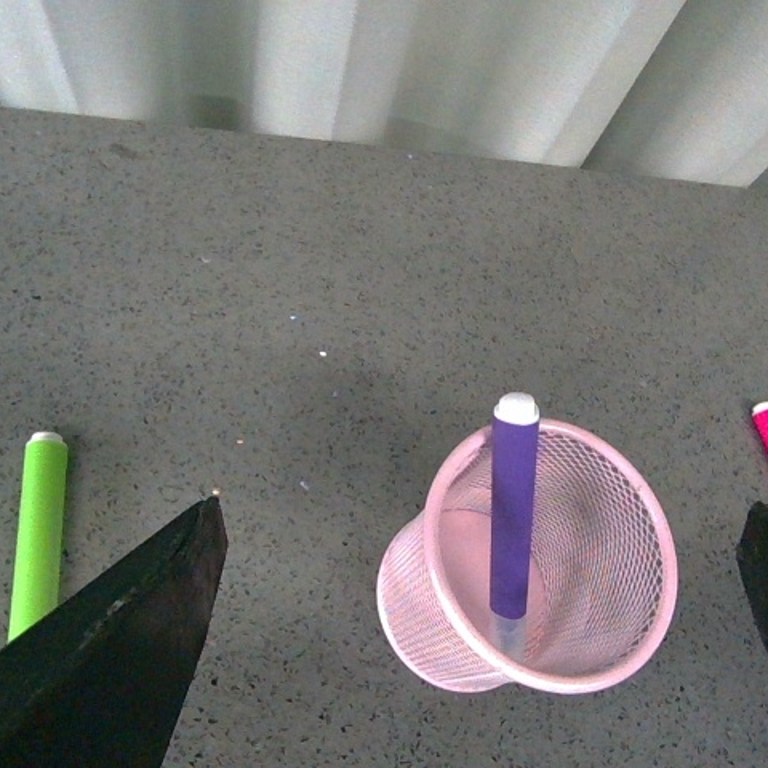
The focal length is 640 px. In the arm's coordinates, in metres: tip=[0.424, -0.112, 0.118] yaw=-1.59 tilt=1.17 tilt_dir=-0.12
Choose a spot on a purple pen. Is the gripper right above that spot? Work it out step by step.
Purple pen: at (517, 415)
Going straight down, the gripper lands at: (316, 723)
Offset right in the image ≈ 0.041 m
Offset up in the image ≈ 0.072 m
Image right, in the arm's axes = (cos(yaw), sin(yaw)) = (cos(-1.59), sin(-1.59)) = (-0.019, -1.000)
Image up, in the arm's axes = (-sin(yaw), cos(yaw)) = (1.000, -0.019)
Move = offset right * image right + offset up * image up = 0.041 * (-0.019, -1.000) + 0.072 * (1.000, -0.019) = (0.071, -0.042) m
New position = tip + move = (0.424, -0.112) + (0.071, -0.042) = (0.495, -0.154) m
Length of the move = sqrt(0.071^2 + (-0.042)^2) = 0.082 m
Lined up (within 0.02 m)? 0.082 >= 0.02, so no
